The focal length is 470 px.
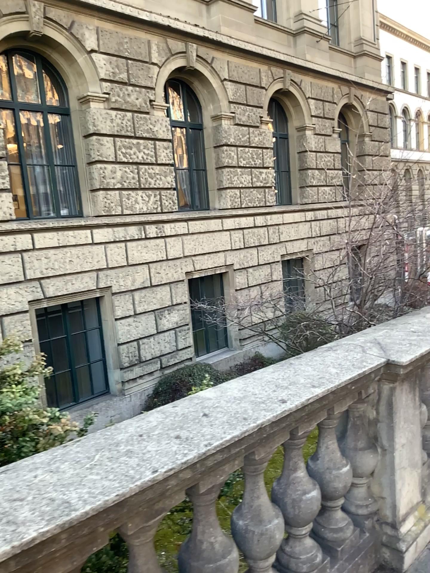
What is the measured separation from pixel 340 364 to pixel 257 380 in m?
0.40

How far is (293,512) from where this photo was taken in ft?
6.24

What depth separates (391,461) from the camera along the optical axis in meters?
2.25

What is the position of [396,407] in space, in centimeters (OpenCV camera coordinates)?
(84, 59, 219)

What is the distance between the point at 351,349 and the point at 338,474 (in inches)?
21.7

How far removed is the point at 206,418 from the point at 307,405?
418 mm

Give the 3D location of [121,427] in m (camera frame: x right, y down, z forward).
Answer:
(-0.27, 0.42, 1.36)

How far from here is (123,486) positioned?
1088mm

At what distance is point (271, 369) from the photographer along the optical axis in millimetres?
1960

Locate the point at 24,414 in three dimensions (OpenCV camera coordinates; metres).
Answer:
(-0.78, 0.55, 1.94)

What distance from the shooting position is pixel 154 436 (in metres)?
1.30

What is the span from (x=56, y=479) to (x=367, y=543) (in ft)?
5.67

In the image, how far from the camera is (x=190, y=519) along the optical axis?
6.66 ft

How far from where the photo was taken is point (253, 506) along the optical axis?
1709mm

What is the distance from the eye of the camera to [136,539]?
130 cm

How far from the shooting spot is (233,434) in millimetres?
1347
